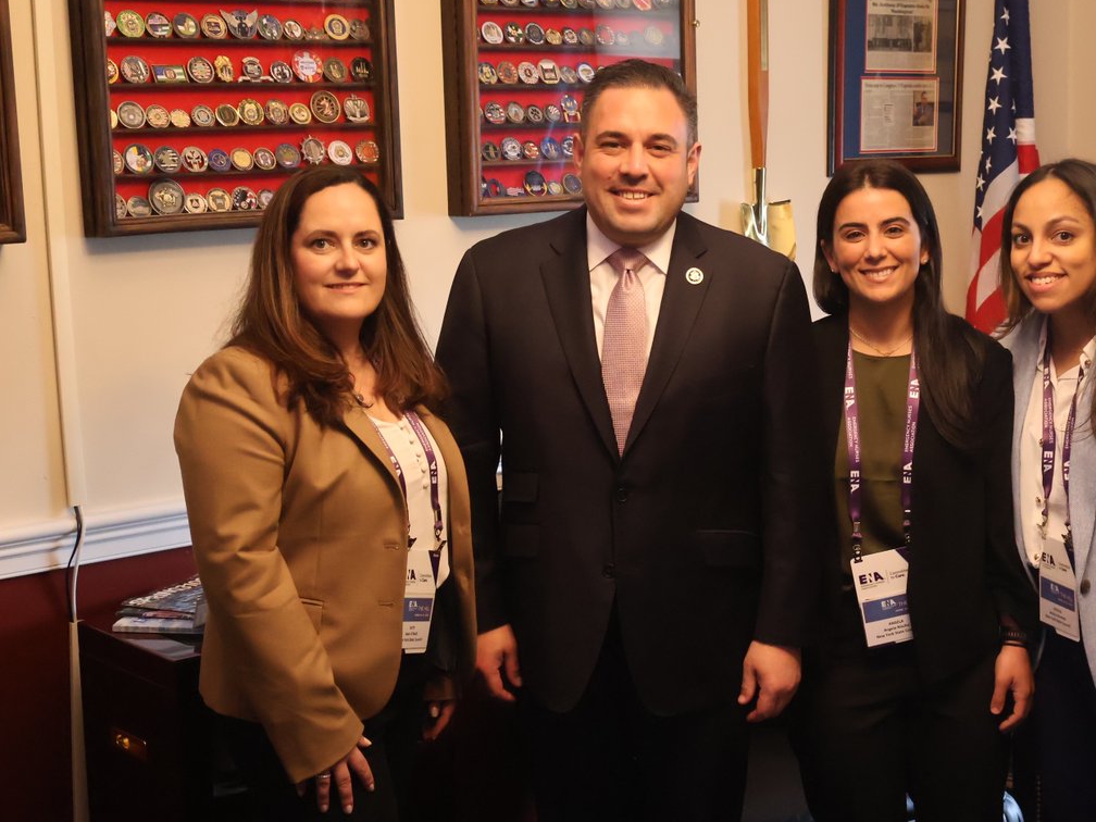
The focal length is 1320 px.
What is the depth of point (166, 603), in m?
2.453
